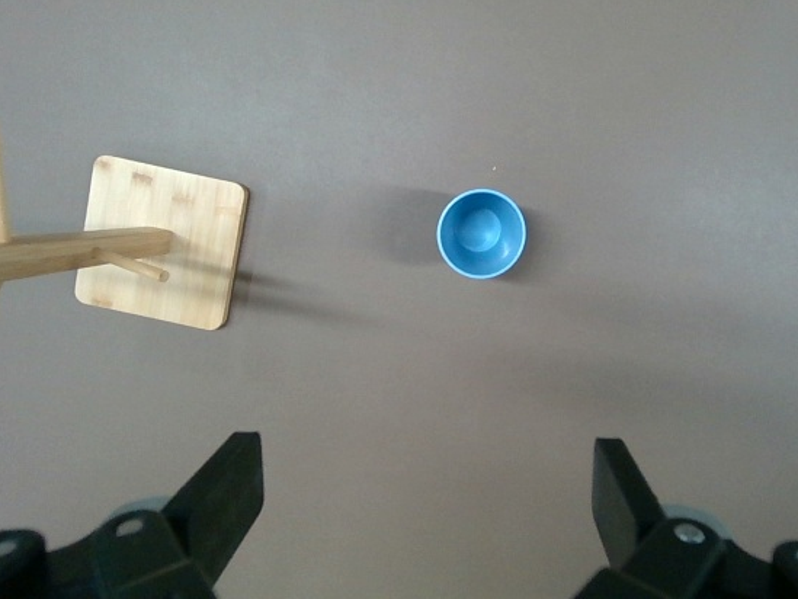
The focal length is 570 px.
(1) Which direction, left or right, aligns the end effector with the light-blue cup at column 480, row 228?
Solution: Right.
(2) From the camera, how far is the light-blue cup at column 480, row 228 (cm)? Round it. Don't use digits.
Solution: Sixty centimetres.
